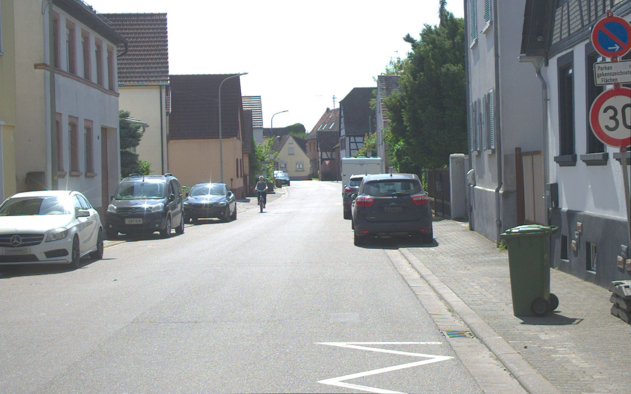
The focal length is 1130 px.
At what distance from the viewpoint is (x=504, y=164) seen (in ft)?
75.8

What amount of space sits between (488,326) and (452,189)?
2672 centimetres

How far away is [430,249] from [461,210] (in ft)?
36.5

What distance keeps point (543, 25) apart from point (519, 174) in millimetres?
4881

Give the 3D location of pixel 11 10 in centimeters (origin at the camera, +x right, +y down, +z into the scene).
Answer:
(-677, -408, 2527)

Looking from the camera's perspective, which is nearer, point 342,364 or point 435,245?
point 342,364

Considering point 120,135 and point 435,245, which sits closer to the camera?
point 435,245

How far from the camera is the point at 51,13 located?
29502 mm

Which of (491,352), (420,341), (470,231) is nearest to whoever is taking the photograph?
(491,352)

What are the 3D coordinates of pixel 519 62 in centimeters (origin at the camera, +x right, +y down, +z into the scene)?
(394, -249, 2161)

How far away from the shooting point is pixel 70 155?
3128cm

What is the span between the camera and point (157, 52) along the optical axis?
6058 centimetres

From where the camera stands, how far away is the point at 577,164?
15.7 meters

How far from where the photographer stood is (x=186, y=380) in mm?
8644

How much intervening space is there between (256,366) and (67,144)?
23.0 metres

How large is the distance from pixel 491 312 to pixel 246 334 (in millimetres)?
2968

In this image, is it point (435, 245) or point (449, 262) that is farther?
point (435, 245)

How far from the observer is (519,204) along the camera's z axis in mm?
21583

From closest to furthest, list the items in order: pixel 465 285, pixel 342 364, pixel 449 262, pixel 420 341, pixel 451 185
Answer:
pixel 342 364 < pixel 420 341 < pixel 465 285 < pixel 449 262 < pixel 451 185

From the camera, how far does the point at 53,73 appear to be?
96.9ft

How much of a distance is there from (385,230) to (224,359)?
50.7ft

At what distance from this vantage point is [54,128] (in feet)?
96.8

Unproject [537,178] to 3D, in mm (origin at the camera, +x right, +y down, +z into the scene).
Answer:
(4117, -266, 20663)
